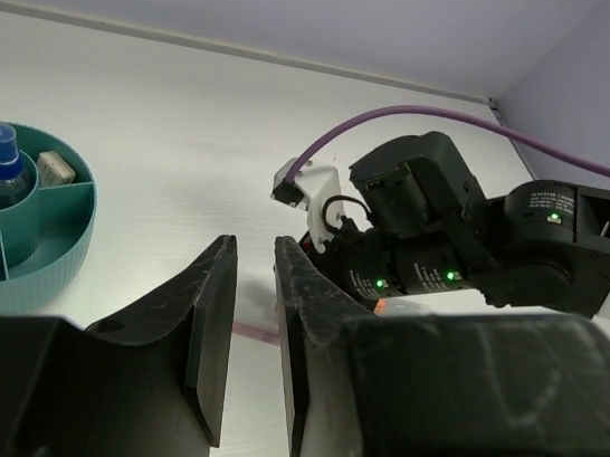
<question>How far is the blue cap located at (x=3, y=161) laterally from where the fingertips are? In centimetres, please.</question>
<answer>left 18 cm</answer>
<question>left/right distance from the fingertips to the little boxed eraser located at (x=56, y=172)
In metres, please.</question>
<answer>left 0.17 m</answer>
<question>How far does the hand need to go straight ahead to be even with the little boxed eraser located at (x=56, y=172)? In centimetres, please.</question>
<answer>approx. 16 cm</answer>
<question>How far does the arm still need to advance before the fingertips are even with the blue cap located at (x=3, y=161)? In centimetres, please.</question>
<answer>approx. 12 cm</answer>
